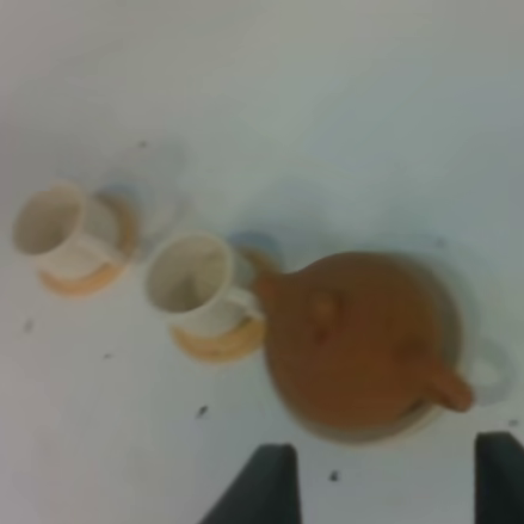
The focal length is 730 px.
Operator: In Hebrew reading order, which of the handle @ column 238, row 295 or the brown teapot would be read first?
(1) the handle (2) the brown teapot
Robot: (2) the brown teapot
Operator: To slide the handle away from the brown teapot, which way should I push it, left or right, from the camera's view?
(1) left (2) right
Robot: (1) left
